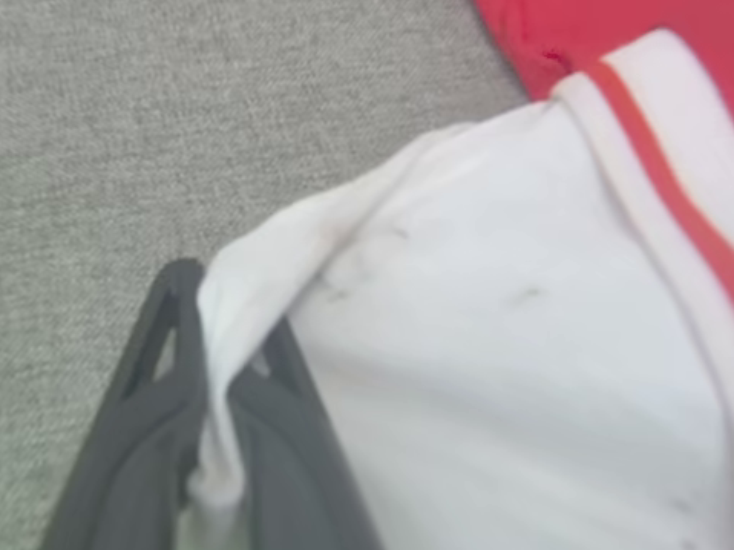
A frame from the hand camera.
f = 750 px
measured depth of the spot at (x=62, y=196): 12.3 centimeters
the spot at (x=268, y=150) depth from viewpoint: 13.3 centimeters
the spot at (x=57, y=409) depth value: 10.7 centimeters
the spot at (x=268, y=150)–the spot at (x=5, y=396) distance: 6.1 centimeters
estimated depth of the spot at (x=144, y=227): 12.3 centimeters
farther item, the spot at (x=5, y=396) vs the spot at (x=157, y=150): The spot at (x=157, y=150)
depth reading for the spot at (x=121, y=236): 12.1 centimeters
